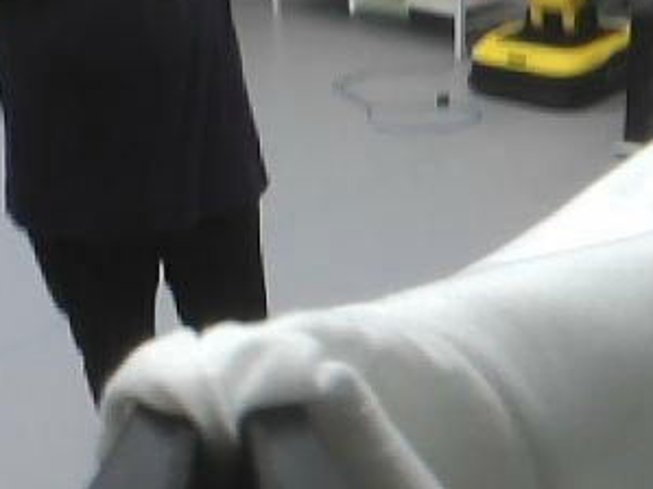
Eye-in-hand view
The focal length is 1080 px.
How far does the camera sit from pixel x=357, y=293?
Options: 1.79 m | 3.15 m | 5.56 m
3.15 m
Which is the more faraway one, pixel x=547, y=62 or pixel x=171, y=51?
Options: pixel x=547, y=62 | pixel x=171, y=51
pixel x=547, y=62
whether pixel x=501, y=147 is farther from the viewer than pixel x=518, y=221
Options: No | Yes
Yes
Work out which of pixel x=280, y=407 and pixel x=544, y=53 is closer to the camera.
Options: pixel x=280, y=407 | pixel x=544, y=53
pixel x=280, y=407
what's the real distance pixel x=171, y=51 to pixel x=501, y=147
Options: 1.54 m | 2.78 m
2.78 m
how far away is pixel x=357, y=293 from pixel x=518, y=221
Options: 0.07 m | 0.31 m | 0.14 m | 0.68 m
0.68 m
